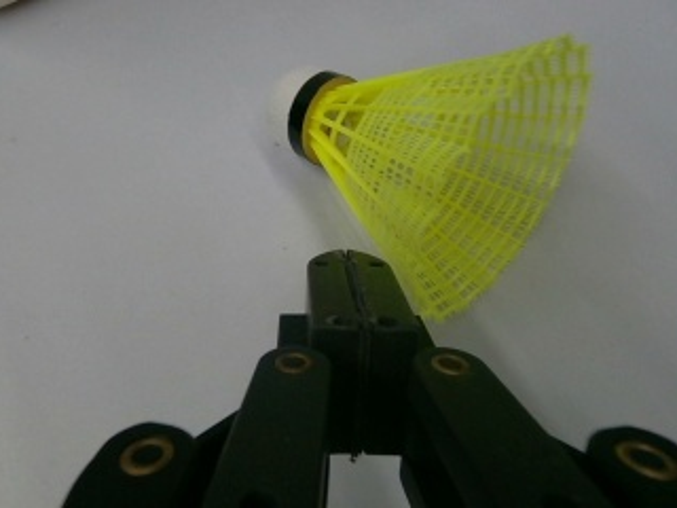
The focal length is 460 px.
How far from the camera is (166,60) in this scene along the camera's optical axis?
0.171 metres

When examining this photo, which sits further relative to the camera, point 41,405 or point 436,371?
point 41,405

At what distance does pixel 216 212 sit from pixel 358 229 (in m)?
0.046

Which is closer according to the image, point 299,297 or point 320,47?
point 299,297

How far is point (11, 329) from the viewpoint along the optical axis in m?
0.137

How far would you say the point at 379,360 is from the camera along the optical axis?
77 millimetres

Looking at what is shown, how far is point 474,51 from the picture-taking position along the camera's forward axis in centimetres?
15.9

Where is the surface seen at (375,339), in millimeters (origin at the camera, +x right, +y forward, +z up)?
(6, 76, -14)

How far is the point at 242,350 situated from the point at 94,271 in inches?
2.25

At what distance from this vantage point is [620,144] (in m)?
0.142

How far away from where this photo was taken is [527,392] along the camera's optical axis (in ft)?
0.390

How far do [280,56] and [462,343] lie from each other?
4.62 inches

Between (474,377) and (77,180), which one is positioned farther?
(77,180)

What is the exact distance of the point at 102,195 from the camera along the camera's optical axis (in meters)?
0.151

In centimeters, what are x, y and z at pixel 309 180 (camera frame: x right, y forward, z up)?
(-0.9, 14.6, 2.3)

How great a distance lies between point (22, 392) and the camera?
12.9 centimetres

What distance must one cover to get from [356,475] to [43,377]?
0.316 ft

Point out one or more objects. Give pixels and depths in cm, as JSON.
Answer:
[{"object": "yellow shuttlecock", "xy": [443, 149], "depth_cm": 8.6}]
